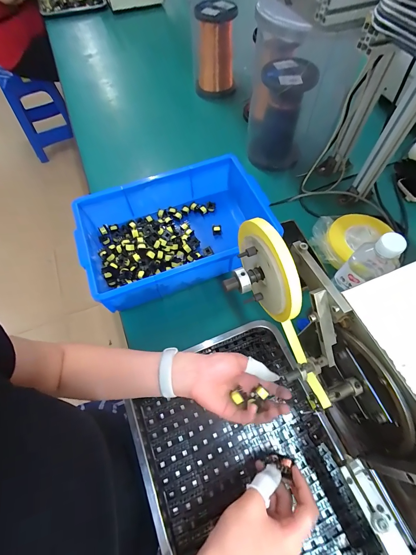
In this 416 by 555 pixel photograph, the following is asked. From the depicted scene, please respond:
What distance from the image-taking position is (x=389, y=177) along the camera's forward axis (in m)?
0.670

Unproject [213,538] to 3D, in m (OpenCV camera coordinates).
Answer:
(0.006, 0.279, 0.288)

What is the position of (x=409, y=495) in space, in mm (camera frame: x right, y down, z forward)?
(231, 250, 308)

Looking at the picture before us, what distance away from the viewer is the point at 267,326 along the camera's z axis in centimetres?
49.7

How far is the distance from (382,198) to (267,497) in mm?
658

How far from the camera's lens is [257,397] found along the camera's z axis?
1.254ft

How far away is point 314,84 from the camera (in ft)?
1.791

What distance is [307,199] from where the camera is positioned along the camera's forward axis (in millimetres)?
659

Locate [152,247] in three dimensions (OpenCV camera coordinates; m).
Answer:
(-0.108, -0.058, 0.522)

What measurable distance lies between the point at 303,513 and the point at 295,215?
57.9 cm

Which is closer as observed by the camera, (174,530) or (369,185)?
(174,530)

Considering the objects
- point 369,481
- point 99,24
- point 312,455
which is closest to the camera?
point 369,481

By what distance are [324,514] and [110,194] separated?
2.156 feet

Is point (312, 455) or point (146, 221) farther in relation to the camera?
point (146, 221)

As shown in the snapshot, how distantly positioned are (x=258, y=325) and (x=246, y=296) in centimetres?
6.5

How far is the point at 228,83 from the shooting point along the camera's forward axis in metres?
0.830

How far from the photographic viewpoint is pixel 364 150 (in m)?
0.660

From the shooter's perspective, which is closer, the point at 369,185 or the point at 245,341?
the point at 245,341

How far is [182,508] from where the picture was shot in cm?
38.3

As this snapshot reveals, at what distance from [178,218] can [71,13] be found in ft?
5.212

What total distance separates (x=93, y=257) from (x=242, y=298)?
1.014 feet

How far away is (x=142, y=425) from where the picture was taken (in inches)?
17.81

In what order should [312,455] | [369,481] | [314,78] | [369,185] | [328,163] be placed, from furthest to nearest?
1. [328,163]
2. [369,185]
3. [314,78]
4. [312,455]
5. [369,481]
